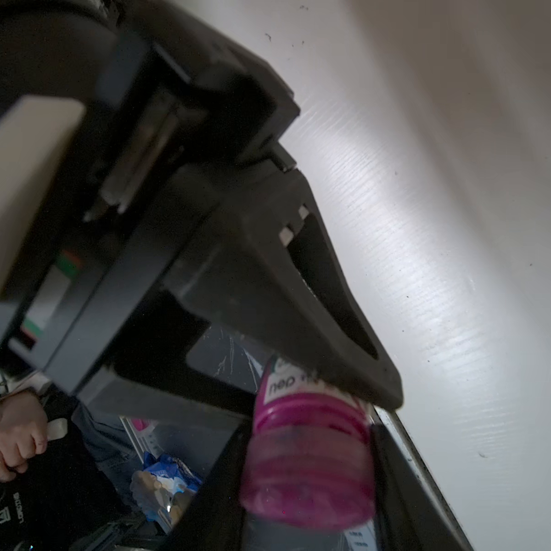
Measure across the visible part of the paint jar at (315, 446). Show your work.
Physical size ≈ 3.2 cm
Edge pixels: (252, 435), (371, 457)
Apparent size = √((371 - 252)² + (457 - 435)²) = 121 px
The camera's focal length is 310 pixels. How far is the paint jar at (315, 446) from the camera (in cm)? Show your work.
Depth = focal length × physical size / apparent size = 310 × 3.2 / 121 = 8.2 cm
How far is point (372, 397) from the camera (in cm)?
9.5
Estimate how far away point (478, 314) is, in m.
0.201
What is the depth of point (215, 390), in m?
0.100
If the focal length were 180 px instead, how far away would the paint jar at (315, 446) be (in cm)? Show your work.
Depth = focal length × physical size / apparent size = 180 × 3.2 / 121 = 4.8 cm
